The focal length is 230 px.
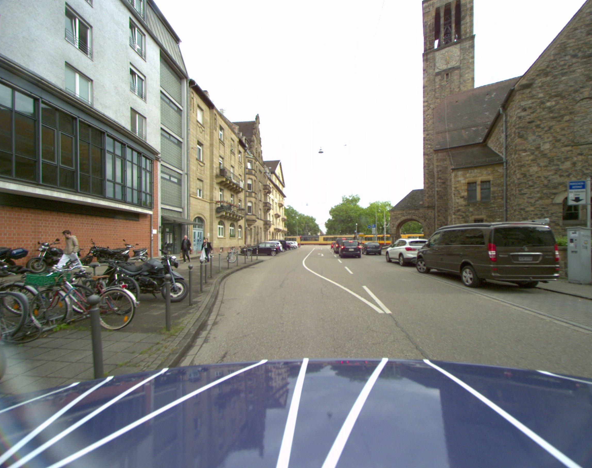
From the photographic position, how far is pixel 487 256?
20.1ft

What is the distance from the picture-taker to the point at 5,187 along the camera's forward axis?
851cm

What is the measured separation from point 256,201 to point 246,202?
200cm

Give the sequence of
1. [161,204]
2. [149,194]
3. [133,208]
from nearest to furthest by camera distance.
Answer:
[133,208]
[149,194]
[161,204]

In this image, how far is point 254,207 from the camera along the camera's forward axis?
37619mm

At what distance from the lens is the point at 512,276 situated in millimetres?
5945

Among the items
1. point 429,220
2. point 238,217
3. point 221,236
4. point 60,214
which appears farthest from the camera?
point 429,220

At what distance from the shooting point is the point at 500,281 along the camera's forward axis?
5.93 meters

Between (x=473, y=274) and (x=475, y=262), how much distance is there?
0.39 metres

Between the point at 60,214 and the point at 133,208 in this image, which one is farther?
the point at 133,208

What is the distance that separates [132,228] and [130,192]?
2.36 metres

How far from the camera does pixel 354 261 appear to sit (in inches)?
727

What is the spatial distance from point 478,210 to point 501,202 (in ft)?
4.60

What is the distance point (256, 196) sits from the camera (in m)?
38.4

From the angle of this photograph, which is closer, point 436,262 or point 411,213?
point 436,262

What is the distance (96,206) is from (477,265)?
51.9ft

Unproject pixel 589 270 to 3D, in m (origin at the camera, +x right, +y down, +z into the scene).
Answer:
(8.69, 1.07, 6.50)

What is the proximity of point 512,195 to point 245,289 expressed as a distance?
17737 millimetres

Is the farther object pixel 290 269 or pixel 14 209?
pixel 290 269

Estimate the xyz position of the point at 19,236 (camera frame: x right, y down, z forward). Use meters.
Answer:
(-10.69, 0.14, 9.59)

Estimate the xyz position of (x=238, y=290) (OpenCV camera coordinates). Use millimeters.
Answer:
(-2007, 2007, 8280)

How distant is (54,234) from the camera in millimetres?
10777

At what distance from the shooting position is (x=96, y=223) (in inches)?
500
